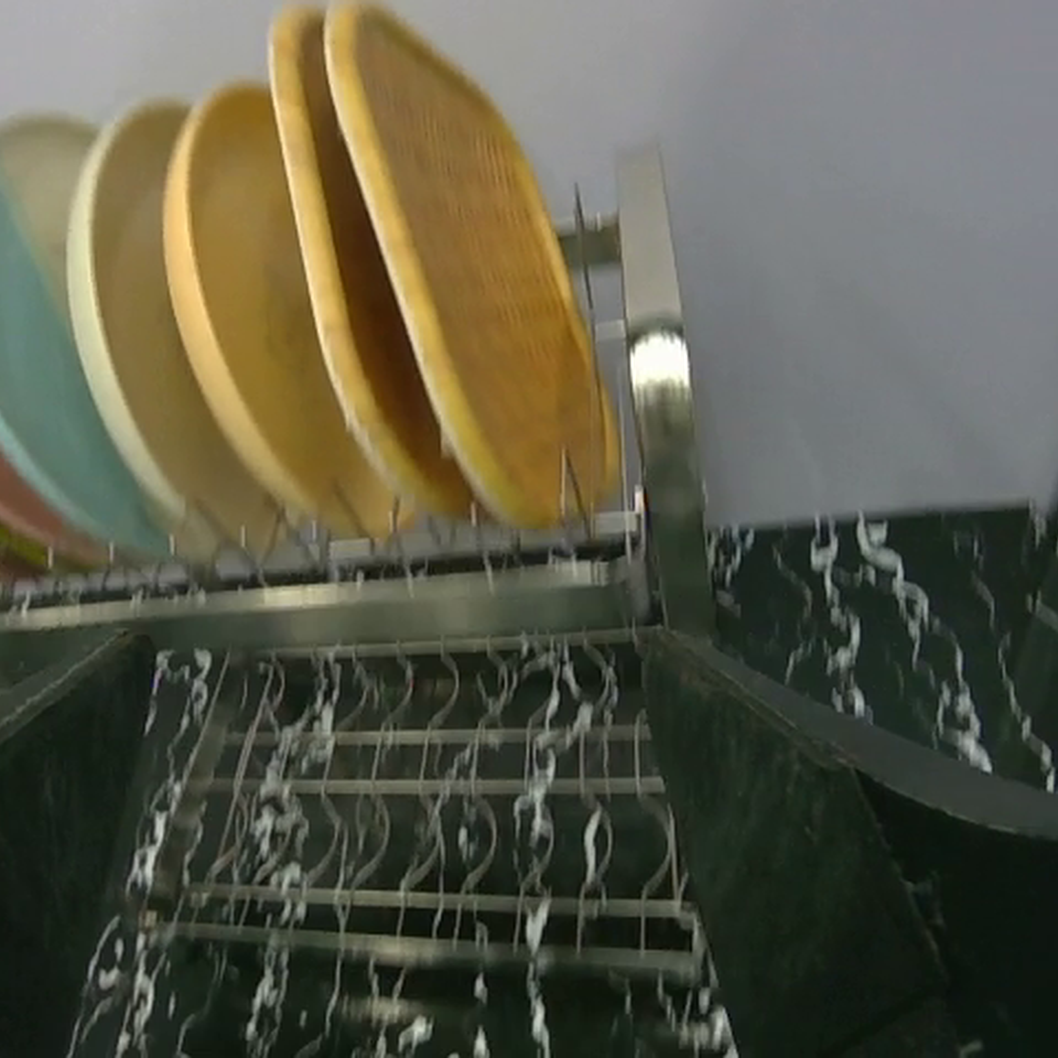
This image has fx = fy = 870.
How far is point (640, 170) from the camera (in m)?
0.37
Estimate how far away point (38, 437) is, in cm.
32.7
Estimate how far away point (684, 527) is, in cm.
30.8
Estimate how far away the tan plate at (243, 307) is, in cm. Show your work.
Physical size: about 15.4 cm
Edge pixels: (193, 113), (320, 522)
Size in the image = sqrt((320 - 193)^2 + (522 - 113)^2) = 428 px
Distance from the camera = focal length * physical size / size in the image = 870 * 15.4 / 428 = 31.3 cm
